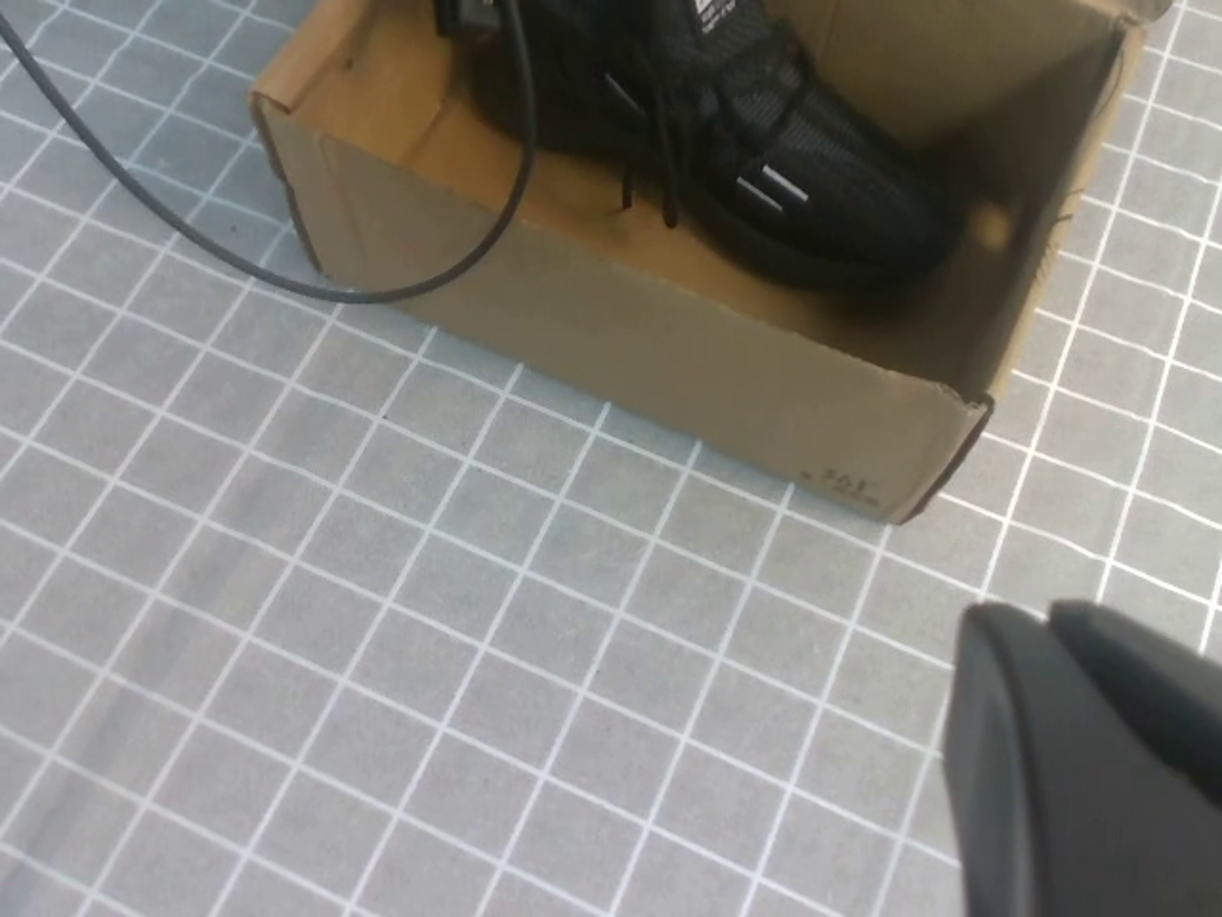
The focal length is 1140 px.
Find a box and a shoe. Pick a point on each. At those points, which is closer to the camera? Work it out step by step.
Box: pixel (860, 402), depth: about 44.8 cm
Shoe: pixel (701, 96), depth: about 53.8 cm
Comparison: 44.8 < 53.8
Answer: box
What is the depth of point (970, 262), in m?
0.59
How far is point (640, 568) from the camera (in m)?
0.52
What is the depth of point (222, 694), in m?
0.49
